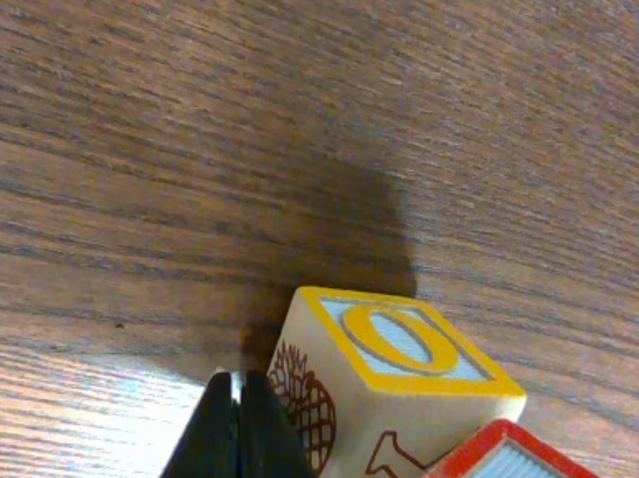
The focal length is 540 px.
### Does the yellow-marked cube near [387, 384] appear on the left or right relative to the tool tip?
right

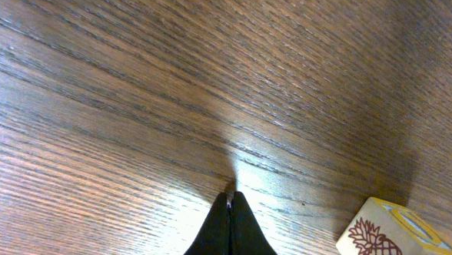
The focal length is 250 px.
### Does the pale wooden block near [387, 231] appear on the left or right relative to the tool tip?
right

